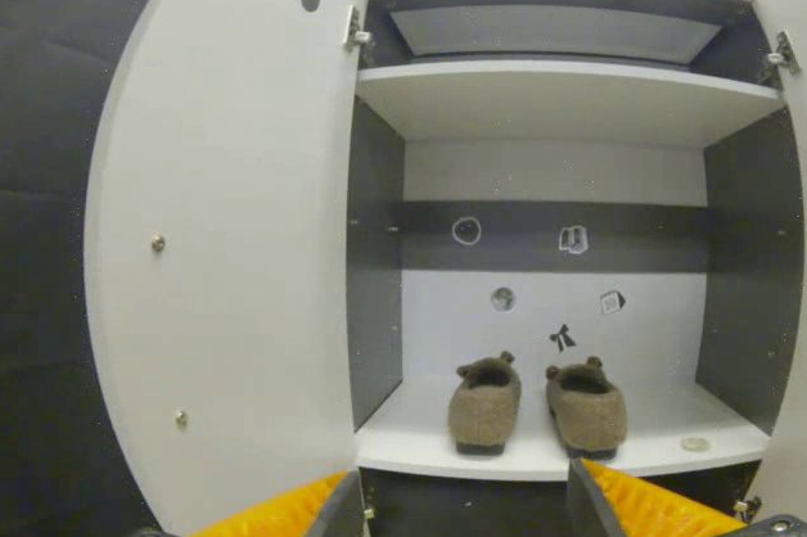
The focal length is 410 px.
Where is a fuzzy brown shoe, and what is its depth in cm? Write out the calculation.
Location: (486, 395)
Edge pixels: (450, 402), (518, 402)
Span in the image = 518 - 450 = 68 px
Real span ≈ 7.5 cm
Depth = focal length · real span / span in the image = 410 · 7.5 / 68 = 45.2 cm
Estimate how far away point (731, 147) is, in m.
0.48
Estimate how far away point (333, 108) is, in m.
0.35
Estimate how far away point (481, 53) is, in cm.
60.5
